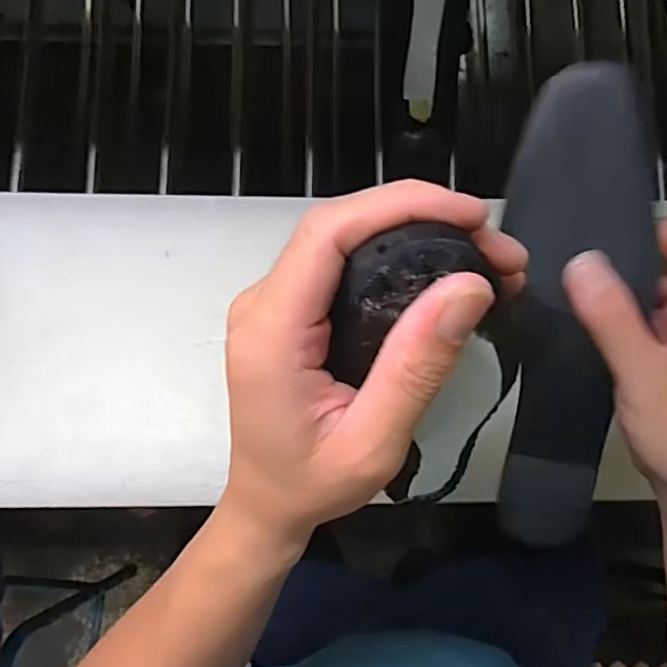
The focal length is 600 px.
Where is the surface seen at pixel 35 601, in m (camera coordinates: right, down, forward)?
(-0.577, 0.532, 1.139)

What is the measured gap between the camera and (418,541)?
55.1 centimetres

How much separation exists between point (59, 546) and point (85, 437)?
75.8cm

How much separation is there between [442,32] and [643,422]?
39.7 centimetres

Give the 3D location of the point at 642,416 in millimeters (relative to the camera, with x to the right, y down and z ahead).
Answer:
(154, 44, 289)

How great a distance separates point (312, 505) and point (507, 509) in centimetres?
18.5

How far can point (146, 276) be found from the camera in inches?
19.48

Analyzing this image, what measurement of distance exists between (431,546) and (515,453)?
9.42 inches

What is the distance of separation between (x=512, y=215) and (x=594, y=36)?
1.398ft

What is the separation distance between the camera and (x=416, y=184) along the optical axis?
0.655 ft

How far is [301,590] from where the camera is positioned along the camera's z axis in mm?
516

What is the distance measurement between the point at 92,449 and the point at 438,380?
0.335 m

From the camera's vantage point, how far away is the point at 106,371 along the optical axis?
0.466 meters

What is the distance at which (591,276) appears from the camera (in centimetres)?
29.5

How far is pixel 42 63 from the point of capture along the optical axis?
59.2cm

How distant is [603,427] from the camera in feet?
1.071

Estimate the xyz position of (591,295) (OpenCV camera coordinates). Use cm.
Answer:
(12.7, -1.5, 29.5)

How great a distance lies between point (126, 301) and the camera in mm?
485
